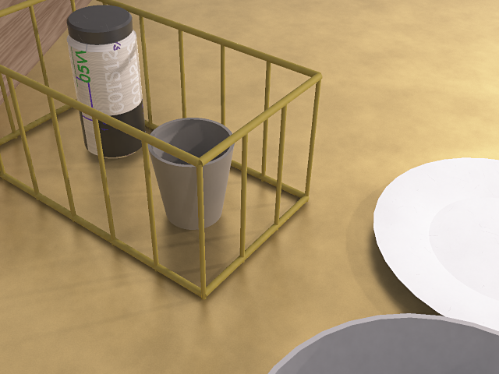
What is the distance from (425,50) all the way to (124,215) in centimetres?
50.7

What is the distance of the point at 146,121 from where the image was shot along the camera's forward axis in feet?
2.273

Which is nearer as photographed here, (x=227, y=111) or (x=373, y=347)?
(x=373, y=347)

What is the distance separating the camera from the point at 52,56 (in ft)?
2.701

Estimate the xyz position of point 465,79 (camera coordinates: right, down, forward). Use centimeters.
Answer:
(27.8, -13.8, 80.0)

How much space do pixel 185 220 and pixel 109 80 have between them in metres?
0.153

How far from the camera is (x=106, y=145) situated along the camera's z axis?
0.631m

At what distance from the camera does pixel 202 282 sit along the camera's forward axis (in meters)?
0.489

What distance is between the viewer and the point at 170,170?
1.690 feet

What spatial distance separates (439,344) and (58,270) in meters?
0.317

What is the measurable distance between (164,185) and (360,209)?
189 mm

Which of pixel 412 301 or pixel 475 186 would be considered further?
pixel 475 186

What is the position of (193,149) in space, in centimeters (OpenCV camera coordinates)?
(-5.2, -3.5, 57.9)

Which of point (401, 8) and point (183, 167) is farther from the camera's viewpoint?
point (401, 8)

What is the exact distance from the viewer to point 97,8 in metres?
0.593

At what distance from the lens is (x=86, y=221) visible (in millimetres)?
561

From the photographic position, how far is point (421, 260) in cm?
52.7
